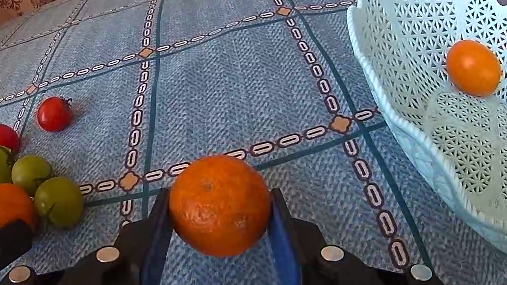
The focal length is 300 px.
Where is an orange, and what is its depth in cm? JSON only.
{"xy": [219, 200], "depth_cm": 10.0}
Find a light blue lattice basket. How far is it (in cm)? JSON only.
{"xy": [404, 27], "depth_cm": 16.3}
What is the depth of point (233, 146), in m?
0.17
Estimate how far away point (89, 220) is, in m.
0.15
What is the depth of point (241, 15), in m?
0.26
